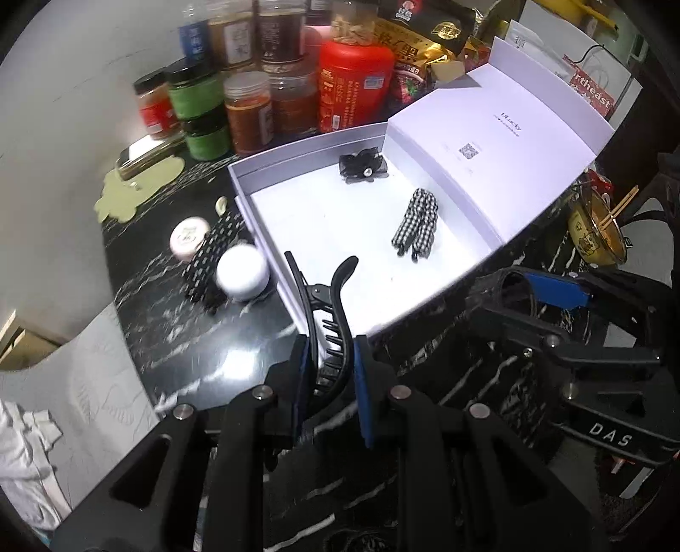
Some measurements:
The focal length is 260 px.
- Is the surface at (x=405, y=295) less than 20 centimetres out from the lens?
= no
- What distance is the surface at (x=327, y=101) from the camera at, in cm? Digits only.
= 29
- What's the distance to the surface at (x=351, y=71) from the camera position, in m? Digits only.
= 0.24
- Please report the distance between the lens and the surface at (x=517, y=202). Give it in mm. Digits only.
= 216
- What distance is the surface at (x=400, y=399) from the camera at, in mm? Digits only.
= 75
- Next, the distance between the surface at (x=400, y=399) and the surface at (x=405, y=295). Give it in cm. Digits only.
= 20
